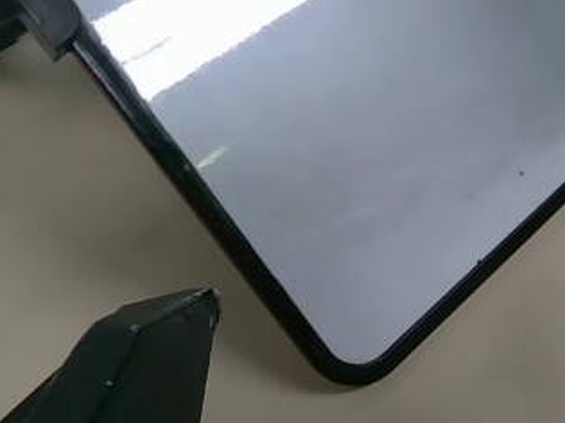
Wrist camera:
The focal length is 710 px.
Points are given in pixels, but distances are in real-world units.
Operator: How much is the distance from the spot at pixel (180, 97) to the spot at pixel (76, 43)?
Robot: 1.8 centimeters.
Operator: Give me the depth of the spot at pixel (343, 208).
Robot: 13.6 centimeters.
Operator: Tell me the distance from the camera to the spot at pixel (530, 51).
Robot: 15.2 centimeters.
